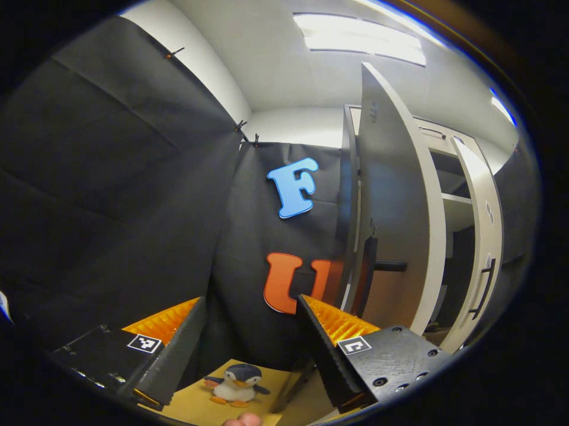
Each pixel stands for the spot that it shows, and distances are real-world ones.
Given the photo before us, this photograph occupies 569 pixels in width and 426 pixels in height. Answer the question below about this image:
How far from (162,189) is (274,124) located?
1843mm

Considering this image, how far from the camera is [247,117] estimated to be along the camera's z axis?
6.887ft

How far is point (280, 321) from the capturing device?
2.292 ft

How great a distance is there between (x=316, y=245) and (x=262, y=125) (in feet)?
6.043

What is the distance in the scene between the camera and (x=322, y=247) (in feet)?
2.774

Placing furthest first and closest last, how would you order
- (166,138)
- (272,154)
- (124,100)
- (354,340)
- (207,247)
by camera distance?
1. (272,154)
2. (207,247)
3. (166,138)
4. (124,100)
5. (354,340)

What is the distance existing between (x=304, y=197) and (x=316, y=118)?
1.514m

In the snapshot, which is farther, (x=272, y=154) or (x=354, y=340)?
(x=272, y=154)

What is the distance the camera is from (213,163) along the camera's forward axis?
0.828m

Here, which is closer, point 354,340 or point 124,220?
point 354,340

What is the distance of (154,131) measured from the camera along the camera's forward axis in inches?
18.68

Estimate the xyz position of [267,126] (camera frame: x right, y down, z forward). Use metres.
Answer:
(-0.168, -1.146, 2.008)

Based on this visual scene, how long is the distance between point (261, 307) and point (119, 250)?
61.0 cm

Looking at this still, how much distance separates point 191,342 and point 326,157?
44.01 inches

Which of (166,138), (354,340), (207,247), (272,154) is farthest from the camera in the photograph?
(272,154)

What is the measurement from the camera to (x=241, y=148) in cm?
109.0

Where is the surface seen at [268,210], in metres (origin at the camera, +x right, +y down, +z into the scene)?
(-0.076, -0.015, 0.925)

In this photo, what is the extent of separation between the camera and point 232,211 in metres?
0.888

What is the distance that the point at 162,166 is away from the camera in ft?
1.767

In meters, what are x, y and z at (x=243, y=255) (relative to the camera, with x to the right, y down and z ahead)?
(-0.176, 0.217, 0.805)

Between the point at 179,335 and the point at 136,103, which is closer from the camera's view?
the point at 179,335

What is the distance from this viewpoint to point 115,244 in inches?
14.39

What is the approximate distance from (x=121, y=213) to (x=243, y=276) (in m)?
0.564
